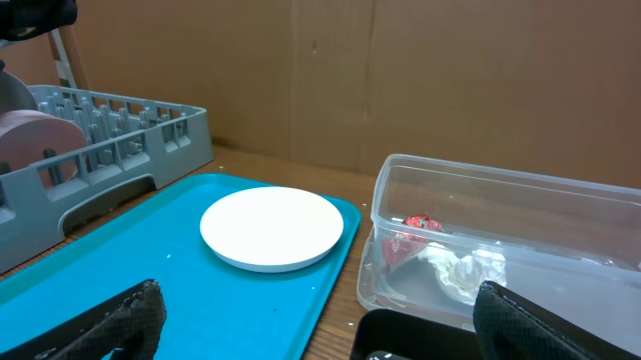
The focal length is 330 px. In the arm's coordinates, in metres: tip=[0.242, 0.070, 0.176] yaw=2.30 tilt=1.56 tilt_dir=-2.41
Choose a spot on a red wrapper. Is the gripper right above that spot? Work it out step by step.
Red wrapper: pixel (402, 245)
Going straight down, the gripper lands: below the picture
Gap right in the picture: about 0.084 m
Gap up in the picture: about 0.178 m
Picture right, in the arm's axes = (cos(yaw), sin(yaw)) = (cos(2.30), sin(2.30)) = (-0.666, 0.746)
Picture up, in the arm's axes = (-sin(yaw), cos(yaw)) = (-0.746, -0.666)
Move = gap right * picture right + gap up * picture up = 0.084 * (-0.666, 0.746) + 0.178 * (-0.746, -0.666) = (-0.189, -0.056) m
Target = tip + move = (0.242, 0.070) + (-0.189, -0.056) = (0.053, 0.014) m
Length of the move = sqrt((-0.189)^2 + (-0.056)^2) = 0.197 m
Lined up (within 0.02 m)? 0.197 >= 0.02, so no
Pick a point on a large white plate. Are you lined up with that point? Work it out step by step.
Large white plate: pixel (270, 226)
Going straight down, the gripper lands: below the picture
Gap right in the picture: about -0.056 m
Gap up in the picture: about 0.302 m
Picture right, in the arm's axes = (cos(yaw), sin(yaw)) = (cos(2.30), sin(2.30)) = (-0.666, 0.746)
Picture up, in the arm's axes = (-sin(yaw), cos(yaw)) = (-0.746, -0.666)
Move = gap right * picture right + gap up * picture up = -0.056 * (-0.666, 0.746) + 0.302 * (-0.746, -0.666) = (-0.188, -0.243) m
Target = tip + move = (0.242, 0.070) + (-0.188, -0.243) = (0.054, -0.173) m
Length of the move = sqrt((-0.188)^2 + (-0.243)^2) = 0.307 m
Lined up (within 0.02 m)? 0.307 >= 0.02, so no
